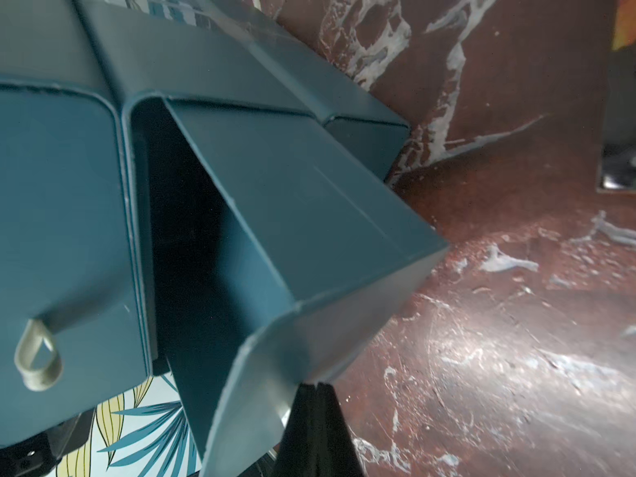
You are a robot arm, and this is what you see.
(1) distance from camera to the cream handle near column 40, row 378 in m?
Solution: 0.101 m.
(2) What would a ruler say the cream handle near column 40, row 378 is, lengthwise in m?
Solution: 0.024 m.
